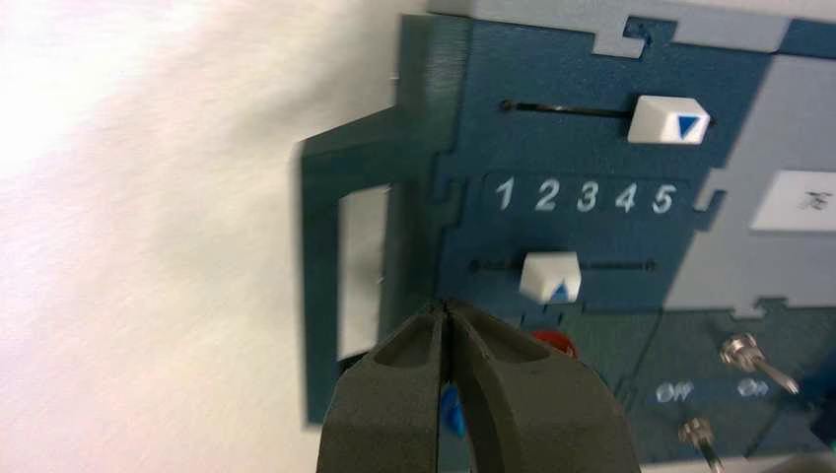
Side to side, the width of the bottom slider is about 19 millimetres.
The bottom slider sits 140 millimetres from the camera.
